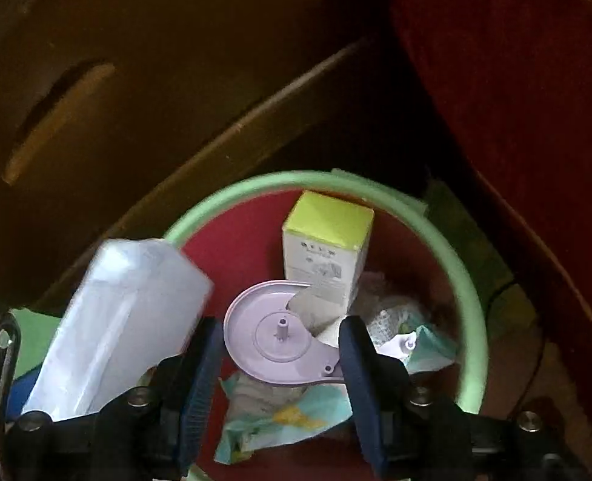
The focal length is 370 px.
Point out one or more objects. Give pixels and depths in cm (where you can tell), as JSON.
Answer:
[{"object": "yellow-topped carton", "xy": [329, 248], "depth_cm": 23.9}, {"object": "lilac plastic disc", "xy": [277, 339]}]

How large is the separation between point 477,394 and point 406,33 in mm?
219

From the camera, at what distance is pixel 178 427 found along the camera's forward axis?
7.2 cm

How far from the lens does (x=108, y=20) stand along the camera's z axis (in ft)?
0.455

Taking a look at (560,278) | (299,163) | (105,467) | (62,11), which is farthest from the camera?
(299,163)

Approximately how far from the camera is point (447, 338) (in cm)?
21.7

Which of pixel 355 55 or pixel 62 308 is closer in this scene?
pixel 355 55

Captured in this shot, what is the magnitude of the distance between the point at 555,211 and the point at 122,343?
0.795ft

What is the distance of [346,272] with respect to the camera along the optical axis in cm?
25.1

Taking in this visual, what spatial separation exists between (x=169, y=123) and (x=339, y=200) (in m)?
0.124

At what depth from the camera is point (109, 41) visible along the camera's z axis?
148 mm

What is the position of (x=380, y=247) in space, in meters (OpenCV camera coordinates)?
(0.062, 0.005, 0.269)

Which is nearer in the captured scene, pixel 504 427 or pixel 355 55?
pixel 504 427

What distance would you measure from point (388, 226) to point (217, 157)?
0.128 m

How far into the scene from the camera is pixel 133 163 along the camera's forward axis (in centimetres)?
22.4

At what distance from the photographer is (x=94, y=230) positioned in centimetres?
25.3

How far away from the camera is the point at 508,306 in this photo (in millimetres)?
376

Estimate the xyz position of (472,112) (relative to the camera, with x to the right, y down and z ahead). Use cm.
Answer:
(11.1, -7.9, 20.4)
